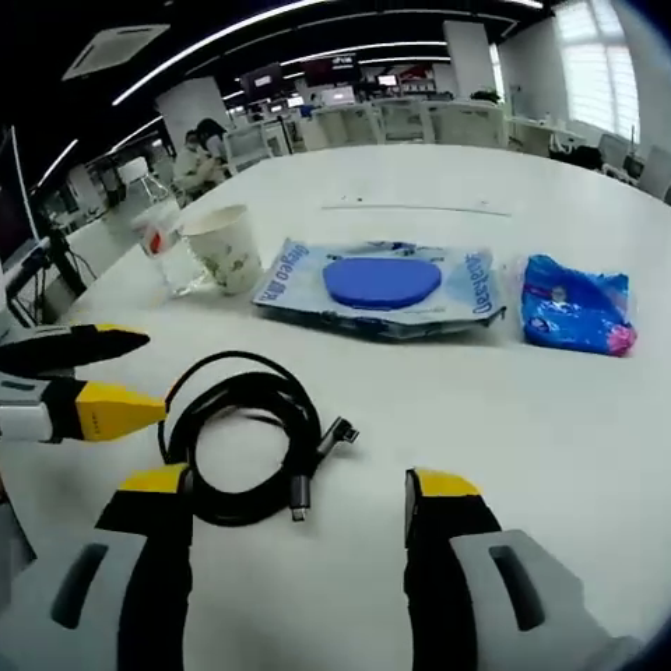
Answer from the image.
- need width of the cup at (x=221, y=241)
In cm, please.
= 5.6
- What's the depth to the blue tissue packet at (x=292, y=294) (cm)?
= 26.9
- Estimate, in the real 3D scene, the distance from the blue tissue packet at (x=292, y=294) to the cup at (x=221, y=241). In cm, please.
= 8.5
